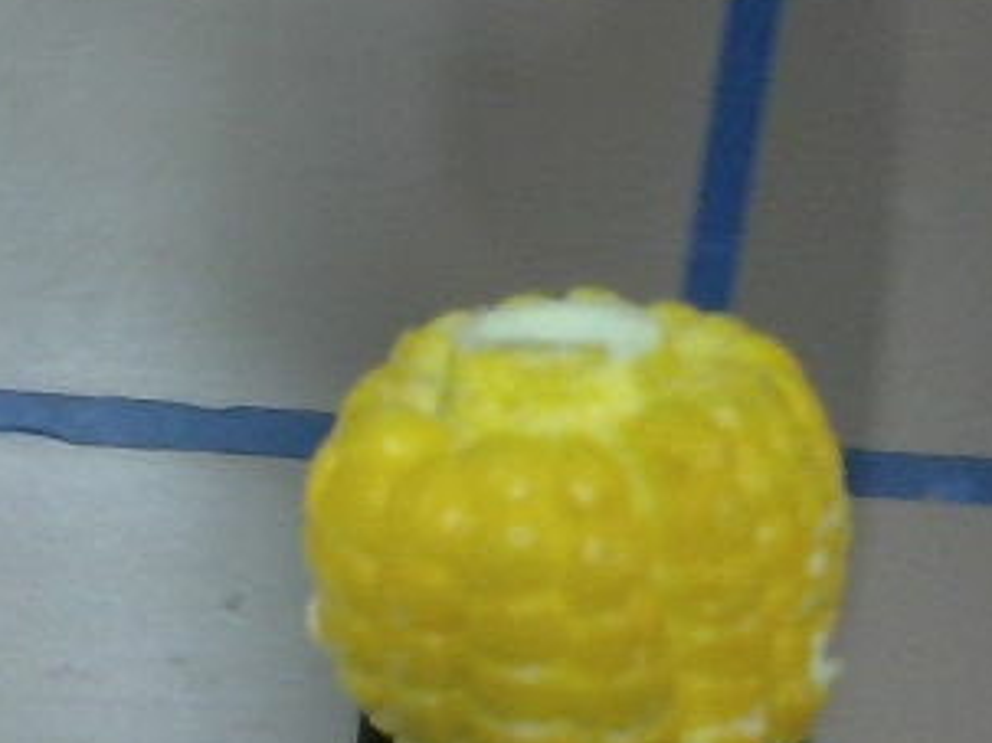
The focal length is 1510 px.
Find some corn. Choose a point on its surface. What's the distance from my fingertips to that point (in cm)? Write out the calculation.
Where the fingertips would meet: at (561, 735), depth ≈ 16.0 cm
Corn: at (577, 515), depth ≈ 17.6 cm
Ahead = object depth − fingertip depth = 17.6 − 16.0 = 1.6 cm
Right of the fingertips ≈ 0.3 cm
Down from the fingertips ≈ -2.0 cm
Distance = √(ahead² + right² + down²) = √(1.6² + 0.3² + (-2.0)²) = 2.6 cm
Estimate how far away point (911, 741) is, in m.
0.336
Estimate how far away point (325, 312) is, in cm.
30.5
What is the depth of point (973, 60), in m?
0.300
